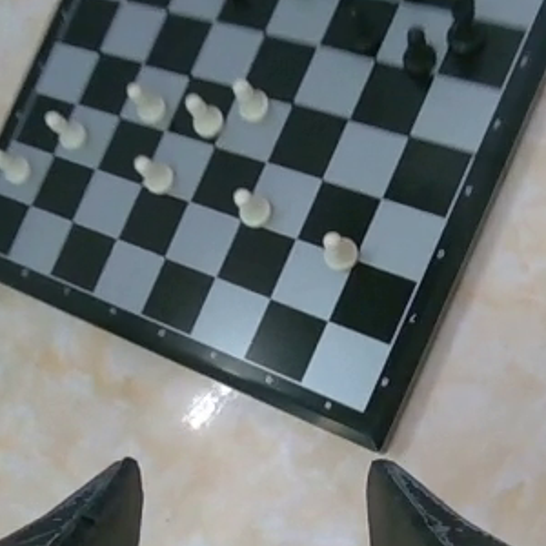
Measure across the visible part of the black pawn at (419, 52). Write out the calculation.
Physical size ≈ 2.4 cm
Edges: (419, 26), (419, 80)
Size in pixels = 80 - 26 = 54 px
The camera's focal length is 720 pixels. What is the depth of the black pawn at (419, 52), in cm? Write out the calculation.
Depth = focal length × physical size / size in pixels = 720 × 2.4 / 54 = 32.0 cm
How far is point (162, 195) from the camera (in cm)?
37.4
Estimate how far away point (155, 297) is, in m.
0.366
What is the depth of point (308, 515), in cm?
34.2
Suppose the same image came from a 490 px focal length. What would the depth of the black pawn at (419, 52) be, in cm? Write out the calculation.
Depth = focal length × physical size / size in pixels = 490 × 2.4 / 54 = 21.8 cm
